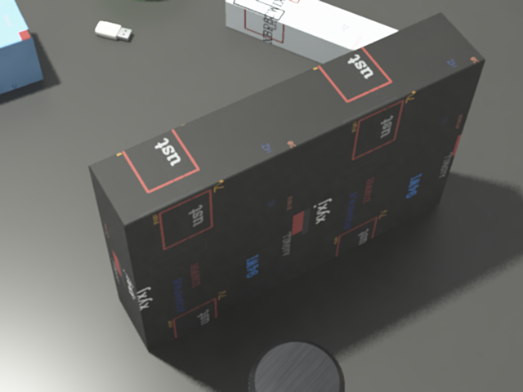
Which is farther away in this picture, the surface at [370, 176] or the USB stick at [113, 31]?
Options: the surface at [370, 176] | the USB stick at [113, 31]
the USB stick at [113, 31]
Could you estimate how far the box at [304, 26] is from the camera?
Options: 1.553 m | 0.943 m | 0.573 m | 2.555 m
0.943 m
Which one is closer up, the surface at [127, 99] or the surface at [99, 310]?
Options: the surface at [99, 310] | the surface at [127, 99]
the surface at [99, 310]
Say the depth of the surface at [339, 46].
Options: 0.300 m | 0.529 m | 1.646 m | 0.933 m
0.933 m
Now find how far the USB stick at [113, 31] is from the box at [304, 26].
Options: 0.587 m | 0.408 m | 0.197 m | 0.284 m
0.197 m
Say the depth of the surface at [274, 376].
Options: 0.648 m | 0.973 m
0.648 m
